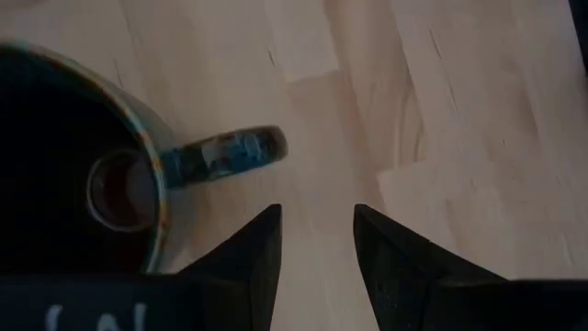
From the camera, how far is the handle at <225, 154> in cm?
I'd say 9.9 cm.
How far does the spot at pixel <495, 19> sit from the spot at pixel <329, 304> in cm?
They're about 25.1 cm apart.
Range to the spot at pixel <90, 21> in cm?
Maybe 19.0 cm.
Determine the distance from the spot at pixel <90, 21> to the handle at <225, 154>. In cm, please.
16.8 cm
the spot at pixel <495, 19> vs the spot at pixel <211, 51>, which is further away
The spot at pixel <495, 19> is the farther one.
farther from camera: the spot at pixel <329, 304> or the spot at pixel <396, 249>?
The spot at pixel <329, 304> is more distant.
